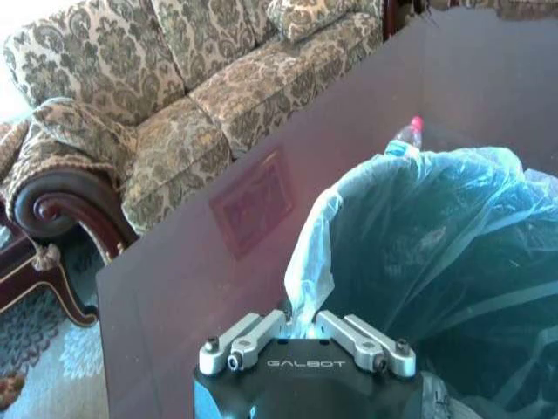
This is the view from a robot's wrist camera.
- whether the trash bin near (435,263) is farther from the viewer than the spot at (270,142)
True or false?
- False.
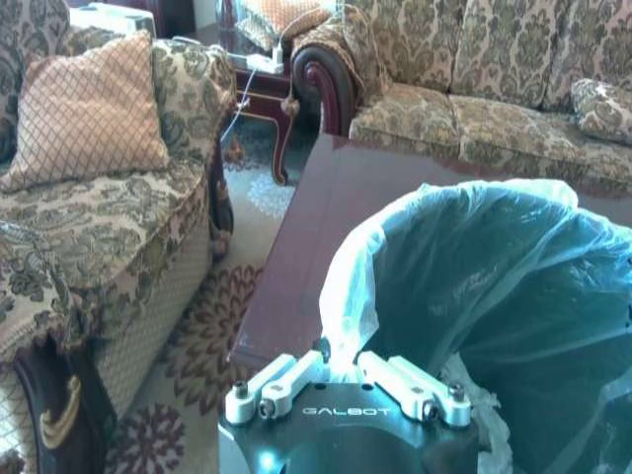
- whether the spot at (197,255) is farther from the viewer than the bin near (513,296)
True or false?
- True.
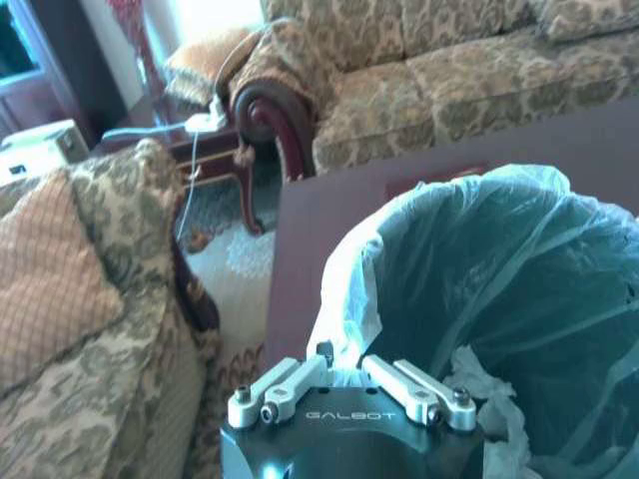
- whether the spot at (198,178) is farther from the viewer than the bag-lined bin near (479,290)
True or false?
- True.
